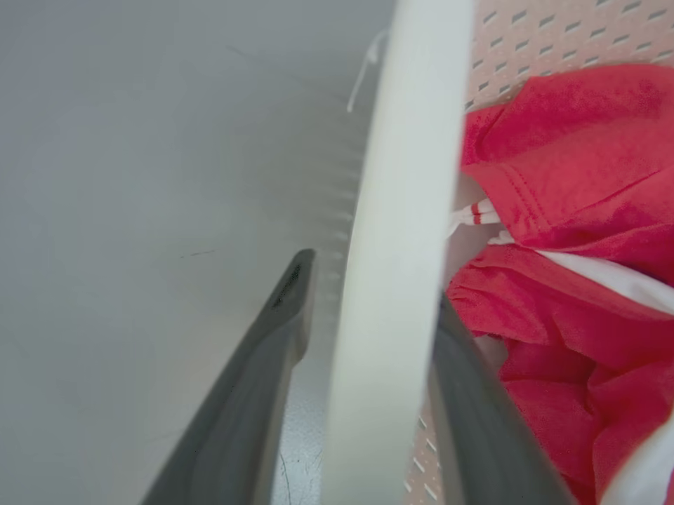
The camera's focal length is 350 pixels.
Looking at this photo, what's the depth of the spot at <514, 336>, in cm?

15.5 cm.

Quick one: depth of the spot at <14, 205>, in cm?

15.9 cm.

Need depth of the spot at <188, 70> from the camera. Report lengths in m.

0.169 m.

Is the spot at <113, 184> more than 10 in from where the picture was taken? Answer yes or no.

No.

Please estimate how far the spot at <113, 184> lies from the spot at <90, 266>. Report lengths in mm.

41 mm.

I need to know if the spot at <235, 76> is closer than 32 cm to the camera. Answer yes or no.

Yes.

